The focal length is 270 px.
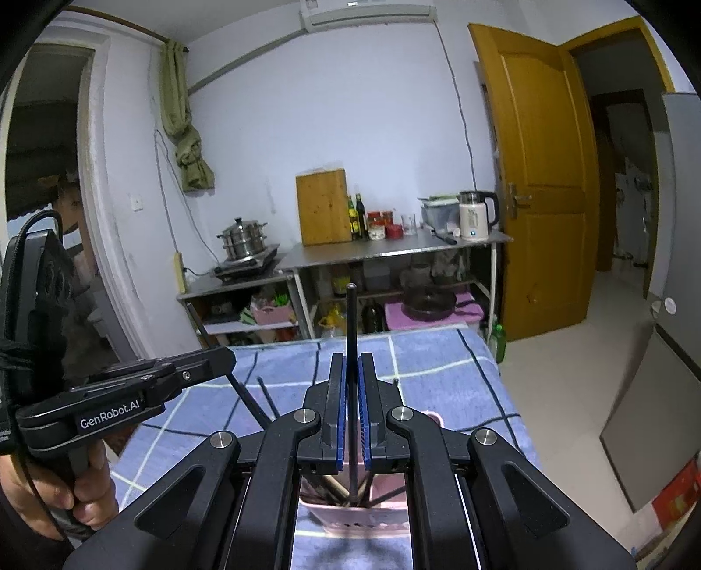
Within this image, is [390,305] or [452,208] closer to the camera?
[452,208]

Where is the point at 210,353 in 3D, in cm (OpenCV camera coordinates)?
(-8.5, 3.6, 14.8)

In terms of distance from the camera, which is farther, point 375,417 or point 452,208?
point 452,208

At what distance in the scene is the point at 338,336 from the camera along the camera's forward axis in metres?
1.610

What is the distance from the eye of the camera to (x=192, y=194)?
1.519m

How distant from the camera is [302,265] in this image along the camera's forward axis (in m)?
1.268

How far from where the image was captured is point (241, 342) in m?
1.575

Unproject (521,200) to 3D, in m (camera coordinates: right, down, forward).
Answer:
(0.907, -0.497, 1.139)

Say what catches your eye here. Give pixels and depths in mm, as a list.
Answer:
- box (351,518): 207 mm

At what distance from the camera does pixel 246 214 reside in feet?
5.341

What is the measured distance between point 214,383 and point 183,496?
60.5 cm

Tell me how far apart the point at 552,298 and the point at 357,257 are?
1289 mm

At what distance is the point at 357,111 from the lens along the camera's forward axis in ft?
4.423

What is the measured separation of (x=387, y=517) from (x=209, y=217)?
1.901 m

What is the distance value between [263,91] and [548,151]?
68.56 inches

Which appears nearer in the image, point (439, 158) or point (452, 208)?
point (452, 208)

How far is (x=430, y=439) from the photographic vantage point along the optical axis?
68mm

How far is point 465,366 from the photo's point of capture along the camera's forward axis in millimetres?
477
